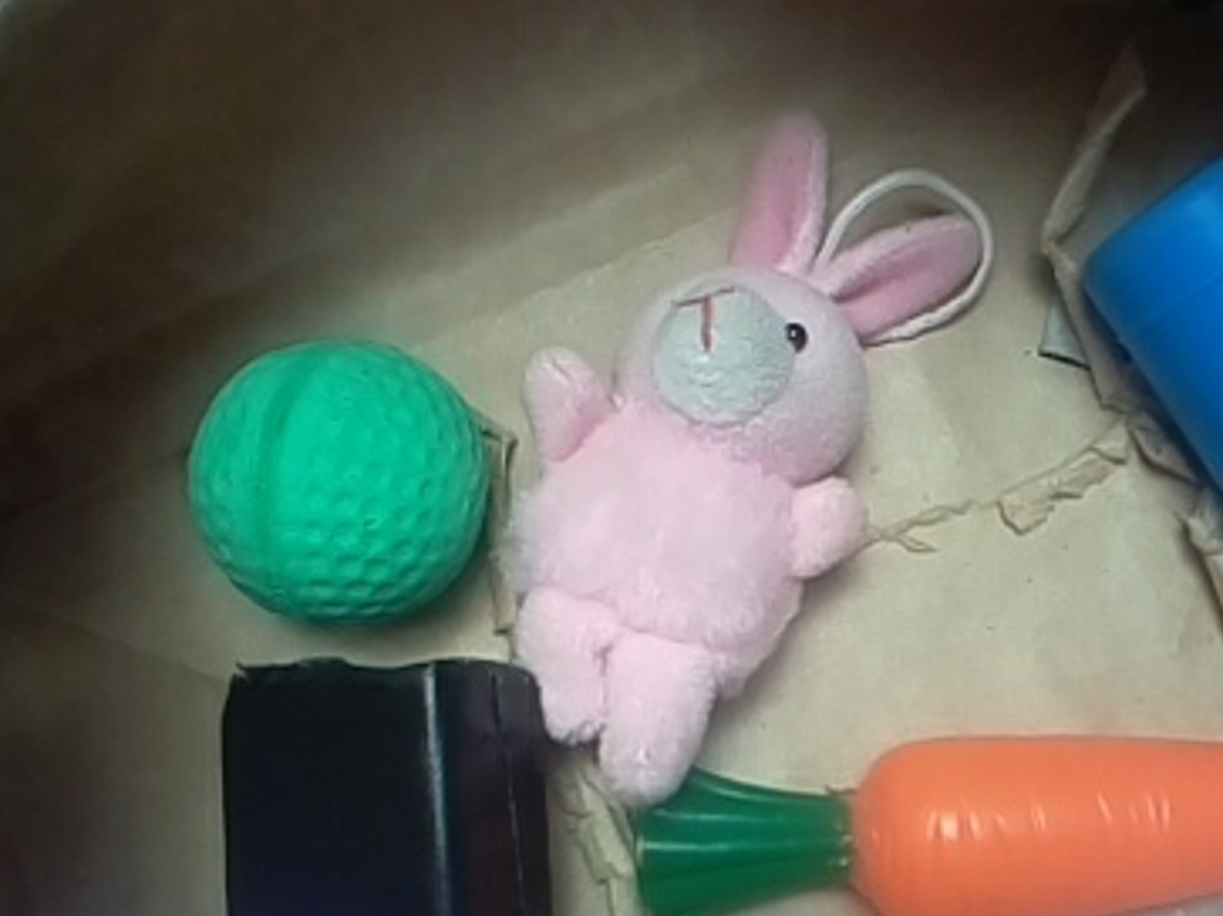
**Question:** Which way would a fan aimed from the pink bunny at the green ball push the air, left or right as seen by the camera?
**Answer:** left

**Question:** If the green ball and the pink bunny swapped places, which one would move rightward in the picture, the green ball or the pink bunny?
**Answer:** the green ball

